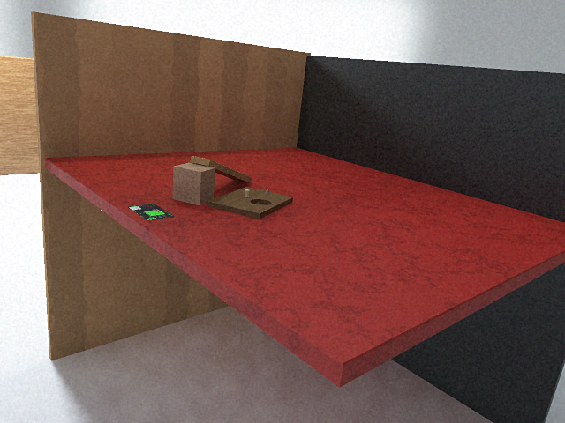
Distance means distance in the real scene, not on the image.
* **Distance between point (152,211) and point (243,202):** 18 centimeters
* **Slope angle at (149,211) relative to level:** 0 degrees
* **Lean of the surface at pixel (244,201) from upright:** 89 degrees
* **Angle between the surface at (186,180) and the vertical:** 0 degrees
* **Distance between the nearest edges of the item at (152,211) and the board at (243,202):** 9 centimeters
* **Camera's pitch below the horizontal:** 17 degrees
